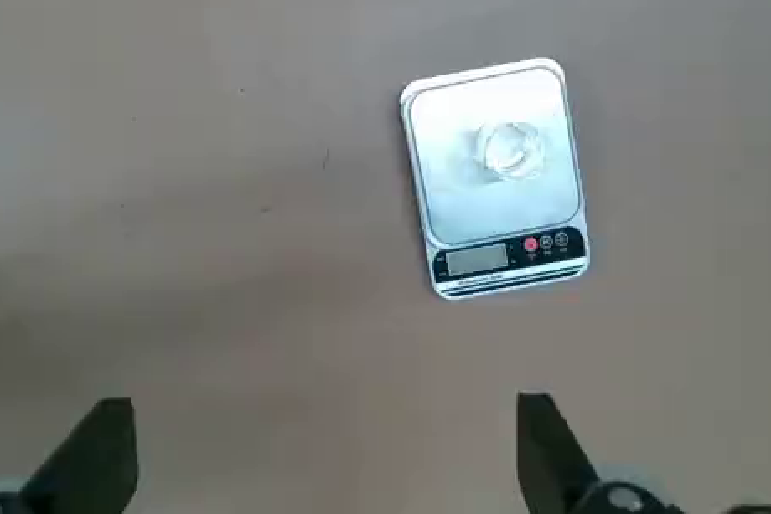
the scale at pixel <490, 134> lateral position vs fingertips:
right: 113 mm
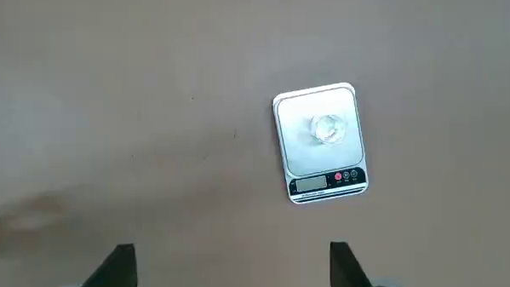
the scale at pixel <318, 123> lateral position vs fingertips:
right: 117 mm
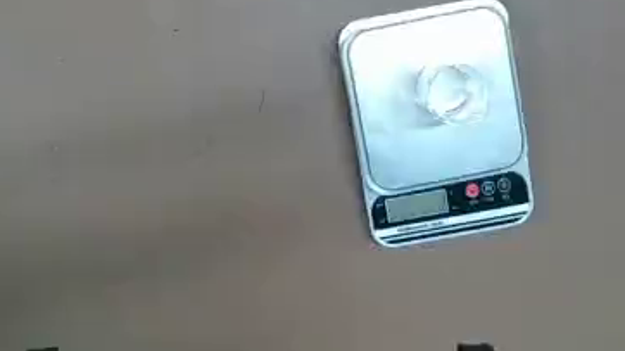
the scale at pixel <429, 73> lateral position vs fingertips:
right: 113 mm
